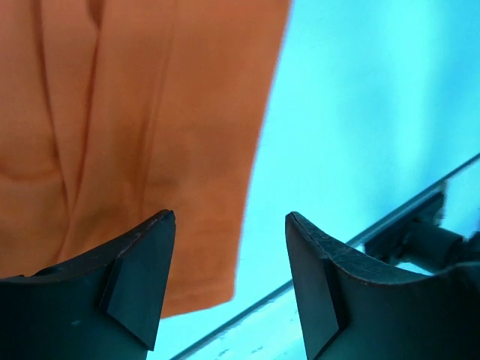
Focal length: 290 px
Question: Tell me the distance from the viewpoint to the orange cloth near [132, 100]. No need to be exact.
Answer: Approximately 16 cm.

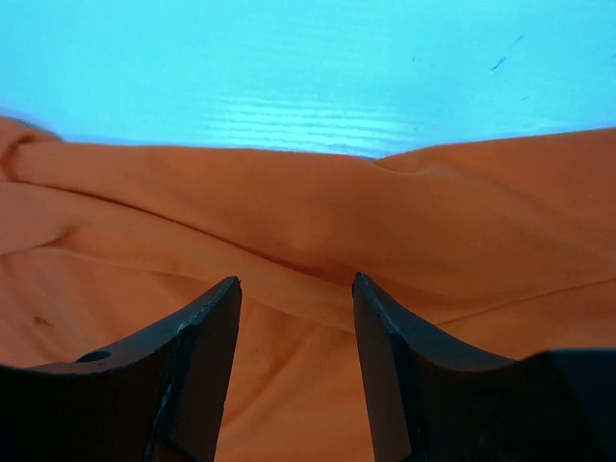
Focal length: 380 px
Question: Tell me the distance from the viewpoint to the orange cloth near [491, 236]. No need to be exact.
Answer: Approximately 18 cm.

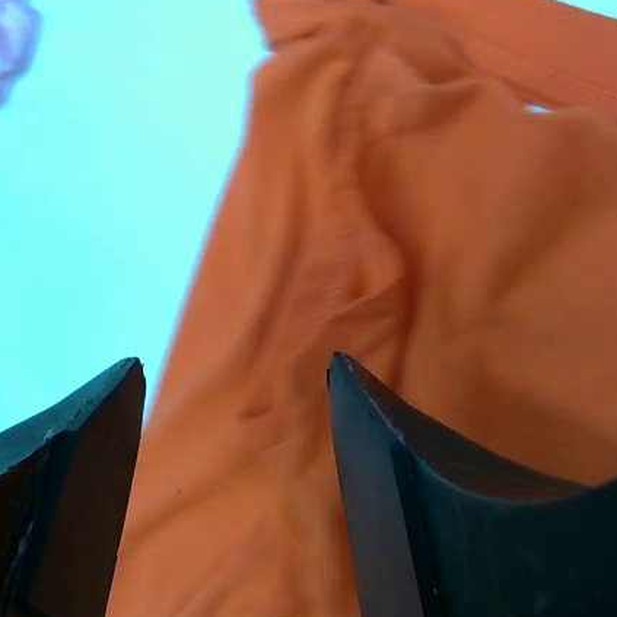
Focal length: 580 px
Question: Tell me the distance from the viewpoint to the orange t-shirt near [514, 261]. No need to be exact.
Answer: Approximately 17 cm.

